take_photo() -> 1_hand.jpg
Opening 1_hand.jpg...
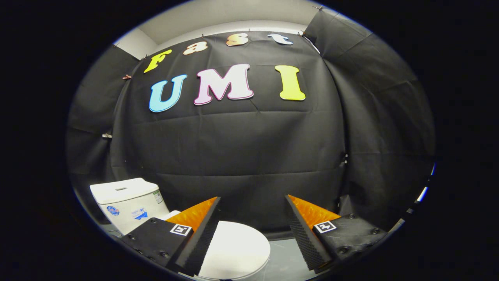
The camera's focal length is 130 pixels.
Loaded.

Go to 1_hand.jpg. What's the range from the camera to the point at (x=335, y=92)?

69 cm

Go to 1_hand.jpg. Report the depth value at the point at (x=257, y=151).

68 cm

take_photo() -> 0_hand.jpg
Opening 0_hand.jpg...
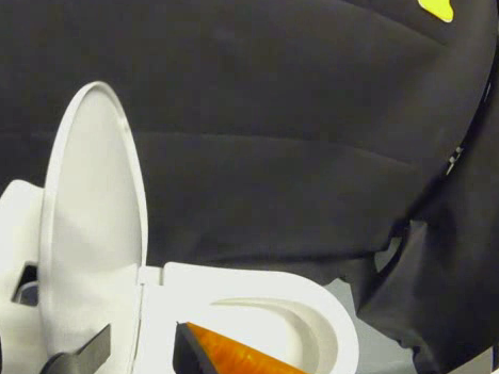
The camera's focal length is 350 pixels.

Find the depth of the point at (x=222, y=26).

56 cm

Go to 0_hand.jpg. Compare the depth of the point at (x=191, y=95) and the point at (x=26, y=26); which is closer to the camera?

the point at (x=26, y=26)

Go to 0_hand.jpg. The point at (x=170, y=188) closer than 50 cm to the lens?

no

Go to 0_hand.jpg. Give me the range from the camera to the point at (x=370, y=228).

115 cm

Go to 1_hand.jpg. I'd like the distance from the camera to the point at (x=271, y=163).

68 cm

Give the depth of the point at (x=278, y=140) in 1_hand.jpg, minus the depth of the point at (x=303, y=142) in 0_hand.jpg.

-12 cm

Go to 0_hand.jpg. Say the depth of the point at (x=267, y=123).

74 cm

